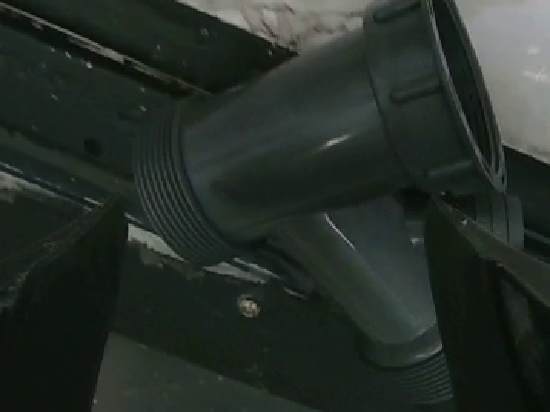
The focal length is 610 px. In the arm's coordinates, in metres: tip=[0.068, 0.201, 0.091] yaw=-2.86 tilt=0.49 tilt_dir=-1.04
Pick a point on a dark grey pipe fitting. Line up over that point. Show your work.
Dark grey pipe fitting: at (381, 111)
Spot straight below the gripper: (289, 173)
Error right in the image ~ 0.025 m
Error up in the image ~ 0.021 m
Image right, in the arm's axes = (cos(yaw), sin(yaw)) = (cos(-2.86), sin(-2.86)) = (-0.961, -0.278)
Image up, in the arm's axes = (-sin(yaw), cos(yaw)) = (0.278, -0.961)
Move = error right * image right + error up * image up = 0.025 * (-0.961, -0.278) + 0.021 * (0.278, -0.961) = (-0.018, -0.027) m
Goal = tip + move = (0.068, 0.201) + (-0.018, -0.027) = (0.050, 0.174) m
Length of the move = sqrt((-0.018)**2 + (-0.027)**2) = 0.032 m
Lined up before moving (within 0.02 m)? 0.032 >= 0.02, so no
